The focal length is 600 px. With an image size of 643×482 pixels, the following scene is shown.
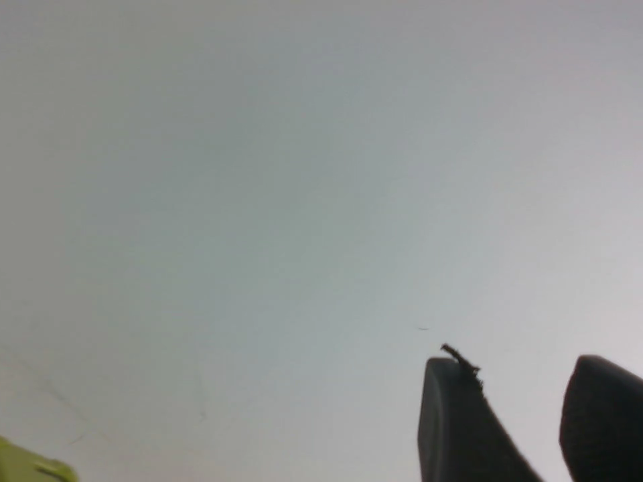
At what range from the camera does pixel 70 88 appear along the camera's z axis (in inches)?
19.93

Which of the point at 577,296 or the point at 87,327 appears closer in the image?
the point at 87,327

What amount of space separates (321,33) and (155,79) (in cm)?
15.2

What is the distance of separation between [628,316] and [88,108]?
62.5cm

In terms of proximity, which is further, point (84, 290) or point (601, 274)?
point (601, 274)

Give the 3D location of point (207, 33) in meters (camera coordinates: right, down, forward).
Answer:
(-0.098, -0.179, 0.519)

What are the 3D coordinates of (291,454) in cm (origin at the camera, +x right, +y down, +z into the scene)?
(-3.3, 23.9, 67.3)

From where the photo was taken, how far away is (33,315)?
21.94 inches

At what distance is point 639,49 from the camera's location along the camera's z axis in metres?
0.619

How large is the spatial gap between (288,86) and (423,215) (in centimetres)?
19.0

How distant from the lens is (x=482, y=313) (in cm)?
67.4

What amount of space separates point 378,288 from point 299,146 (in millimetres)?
173

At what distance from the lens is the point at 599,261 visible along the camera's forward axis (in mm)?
687

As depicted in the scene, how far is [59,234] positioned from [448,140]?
380 millimetres

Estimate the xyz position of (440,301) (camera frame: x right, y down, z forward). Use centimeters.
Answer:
(12.7, 6.5, 65.7)

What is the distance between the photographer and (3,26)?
1.578ft

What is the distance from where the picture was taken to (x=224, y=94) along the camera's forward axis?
0.539 metres

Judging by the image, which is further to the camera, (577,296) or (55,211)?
(577,296)

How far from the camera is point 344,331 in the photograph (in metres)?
0.641

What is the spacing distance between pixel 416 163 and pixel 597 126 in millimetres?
191

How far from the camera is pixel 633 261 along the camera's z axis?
698 millimetres
